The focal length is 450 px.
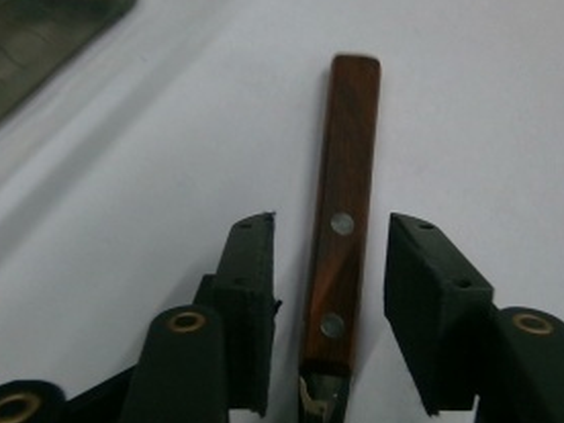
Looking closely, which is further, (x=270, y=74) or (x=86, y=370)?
(x=270, y=74)

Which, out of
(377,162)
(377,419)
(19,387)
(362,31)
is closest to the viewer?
(19,387)

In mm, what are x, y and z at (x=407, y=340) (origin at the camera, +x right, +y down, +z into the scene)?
(24, 25, 85)

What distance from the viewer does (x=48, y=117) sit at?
14.0cm

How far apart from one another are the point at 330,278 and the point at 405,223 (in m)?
0.028

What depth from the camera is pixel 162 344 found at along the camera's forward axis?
6.2 cm

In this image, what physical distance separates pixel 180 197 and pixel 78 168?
3.2cm

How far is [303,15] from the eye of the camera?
0.161 m

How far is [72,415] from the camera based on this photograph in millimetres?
59

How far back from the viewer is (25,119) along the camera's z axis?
13.9cm

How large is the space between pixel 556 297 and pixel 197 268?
9.8 cm

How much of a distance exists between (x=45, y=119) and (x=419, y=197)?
0.117 metres

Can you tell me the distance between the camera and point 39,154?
0.134 metres

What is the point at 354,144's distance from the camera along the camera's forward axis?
128 millimetres

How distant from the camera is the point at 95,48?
152 mm

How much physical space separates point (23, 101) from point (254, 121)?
7.2 cm

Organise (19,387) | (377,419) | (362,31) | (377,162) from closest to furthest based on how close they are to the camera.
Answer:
(19,387), (377,419), (377,162), (362,31)

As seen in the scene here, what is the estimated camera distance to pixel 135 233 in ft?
0.406

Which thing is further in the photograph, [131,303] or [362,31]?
[362,31]

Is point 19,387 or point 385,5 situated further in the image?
point 385,5

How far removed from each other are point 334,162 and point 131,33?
0.087 m

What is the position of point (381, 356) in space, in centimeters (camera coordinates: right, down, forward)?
(2.5, 3.7, 11.1)

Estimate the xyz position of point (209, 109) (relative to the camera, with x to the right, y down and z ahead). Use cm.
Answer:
(-2.3, -3.2, 14.3)
